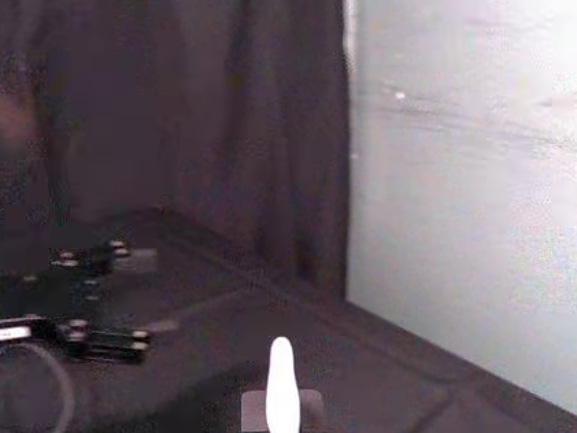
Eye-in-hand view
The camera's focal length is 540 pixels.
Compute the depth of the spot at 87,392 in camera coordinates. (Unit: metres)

0.466 m, roughly.

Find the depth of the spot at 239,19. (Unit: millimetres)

Roughly 841 mm.

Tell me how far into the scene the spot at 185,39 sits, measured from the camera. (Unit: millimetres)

I'd estimate 826 mm.

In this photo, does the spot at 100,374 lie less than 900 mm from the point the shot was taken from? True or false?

true

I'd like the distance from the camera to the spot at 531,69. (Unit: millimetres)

Around 710 mm.

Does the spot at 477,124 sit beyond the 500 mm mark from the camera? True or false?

true

